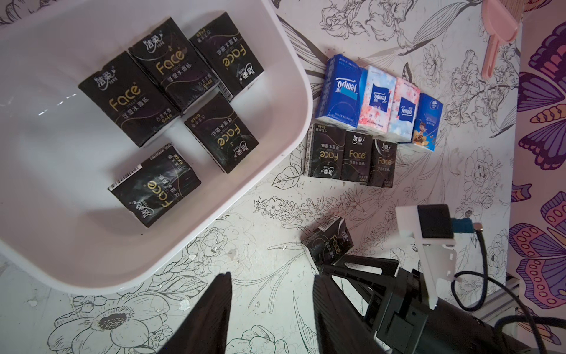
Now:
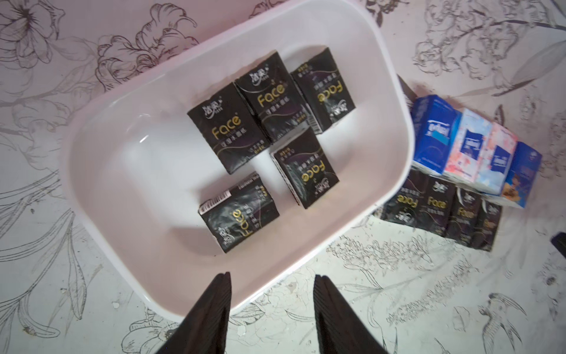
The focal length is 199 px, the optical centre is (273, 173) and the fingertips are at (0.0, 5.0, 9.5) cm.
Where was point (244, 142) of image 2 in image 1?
[149, 112]
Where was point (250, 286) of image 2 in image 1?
[161, 253]
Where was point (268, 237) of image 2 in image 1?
[194, 206]
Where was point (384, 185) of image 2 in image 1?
[292, 137]
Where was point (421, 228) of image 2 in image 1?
[348, 180]
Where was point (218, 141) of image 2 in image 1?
[119, 112]
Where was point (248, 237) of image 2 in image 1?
[170, 208]
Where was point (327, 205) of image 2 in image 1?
[248, 167]
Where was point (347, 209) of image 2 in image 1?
[260, 165]
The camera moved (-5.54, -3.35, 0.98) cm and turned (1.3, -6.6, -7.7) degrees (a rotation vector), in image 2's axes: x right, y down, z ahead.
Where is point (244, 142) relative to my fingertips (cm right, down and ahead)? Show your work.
Match in image 1: (149, 112)
Lens distortion: small
Without the rotation = (149, 112) rotated by (-1.3, 6.6, 7.7) degrees = (188, 107)
Shift in x = 188 - 244 = -56 px
Pixels from centre = 188 - 273 = -85 px
Depth = (focal length · move right - pixels from centre · move ahead) / shift = (199 · (-5.54) - (-85) · 0.98) / (-56) = (-1102.46 - (-83.3)) / (-56) = -1019.16 / (-56) = 18.2 cm
Right of the camera = (x - centre x) · depth / focal length = (244 - 273) · 18.2 / 199 = -2.7 cm
Down from the camera = (y - centre y) · depth / focal length = (142 - 173) · 18.2 / 199 = -2.8 cm
From the fingertips = (right, down, depth) - fingertips = (-2.7, -2.8, 18.2) - (0.0, 5.0, 9.5) = (-2.7, -7.8, 8.7) cm
Is that point where the fingertips would close? no
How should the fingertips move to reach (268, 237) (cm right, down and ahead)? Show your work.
Match in image 1: (194, 206)
Lens distortion: small
Without the rotation = (194, 206) rotated by (-1.3, 6.6, 7.7) degrees = (215, 200)
Shift in x = 215 - 268 = -53 px
Pixels from centre = 215 - 273 = -58 px
Depth = (focal length · move right - pixels from centre · move ahead) / shift = (199 · (-5.54) - (-58) · 0.98) / (-53) = (-1102.46 - (-56.84)) / (-53) = -1045.62 / (-53) = 19.7 cm
Right of the camera ≈ -0.5 cm
Down from the camera ≈ 5.9 cm
From the fingertips = (right, down, depth) - fingertips = (-0.5, 5.9, 19.7) - (0.0, 5.0, 9.5) = (-0.5, 0.9, 10.2) cm
Is that point where the fingertips would close? no
